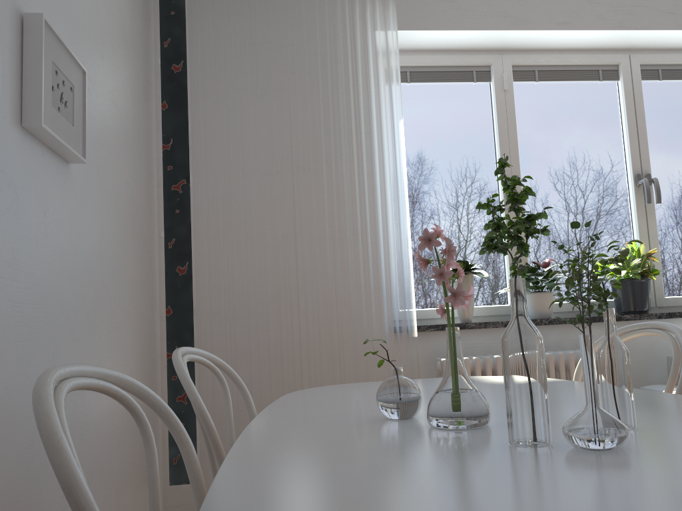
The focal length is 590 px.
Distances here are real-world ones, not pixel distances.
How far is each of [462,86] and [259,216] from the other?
1415 mm

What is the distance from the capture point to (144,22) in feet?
8.88

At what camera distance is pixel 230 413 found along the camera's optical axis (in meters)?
1.54

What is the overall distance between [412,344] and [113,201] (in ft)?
4.82

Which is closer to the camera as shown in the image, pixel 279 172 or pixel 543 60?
pixel 279 172

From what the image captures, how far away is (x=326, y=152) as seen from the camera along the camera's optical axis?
9.30ft

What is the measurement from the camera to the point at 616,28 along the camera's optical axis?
3150 millimetres

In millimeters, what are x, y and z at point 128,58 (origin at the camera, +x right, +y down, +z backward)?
(-853, -833, -2375)

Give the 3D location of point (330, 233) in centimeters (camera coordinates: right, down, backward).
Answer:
(-5, -15, -280)

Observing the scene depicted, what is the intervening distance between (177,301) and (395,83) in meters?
1.50

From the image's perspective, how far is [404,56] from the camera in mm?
3250

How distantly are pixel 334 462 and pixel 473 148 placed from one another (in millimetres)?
2756

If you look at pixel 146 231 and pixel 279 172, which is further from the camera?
pixel 279 172

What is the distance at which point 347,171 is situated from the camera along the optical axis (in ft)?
9.33

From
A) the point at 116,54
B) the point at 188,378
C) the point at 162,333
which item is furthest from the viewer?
the point at 162,333

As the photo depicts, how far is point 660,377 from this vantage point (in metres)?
2.97

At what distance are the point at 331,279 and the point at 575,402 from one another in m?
1.67

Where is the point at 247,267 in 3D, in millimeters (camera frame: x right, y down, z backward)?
(-435, 6, -2747)

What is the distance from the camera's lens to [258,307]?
2.73 m

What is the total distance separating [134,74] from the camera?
2.47 meters

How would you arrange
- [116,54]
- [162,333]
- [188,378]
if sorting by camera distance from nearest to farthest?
[188,378], [116,54], [162,333]

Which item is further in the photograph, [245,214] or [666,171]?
[666,171]

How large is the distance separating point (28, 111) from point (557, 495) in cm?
133
